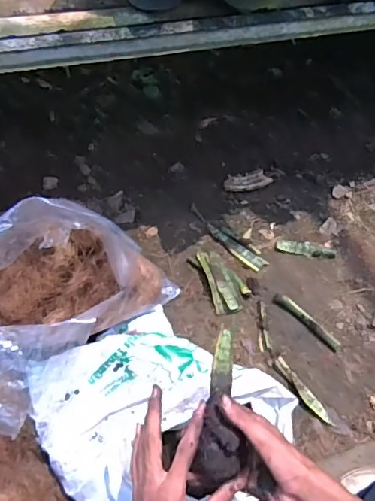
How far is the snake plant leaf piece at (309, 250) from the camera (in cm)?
103.3
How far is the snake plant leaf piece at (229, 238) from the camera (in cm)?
104.8
